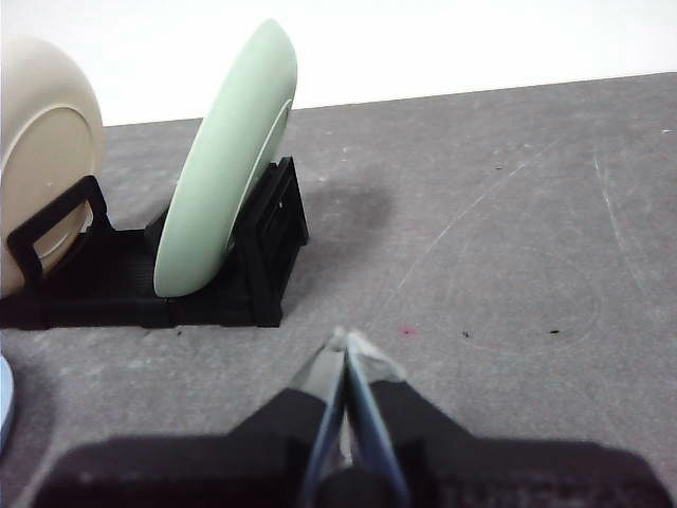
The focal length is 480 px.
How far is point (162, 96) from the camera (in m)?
0.786
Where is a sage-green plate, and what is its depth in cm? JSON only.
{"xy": [240, 132], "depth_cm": 24.9}
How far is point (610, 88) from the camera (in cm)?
66.0
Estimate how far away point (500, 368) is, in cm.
27.6
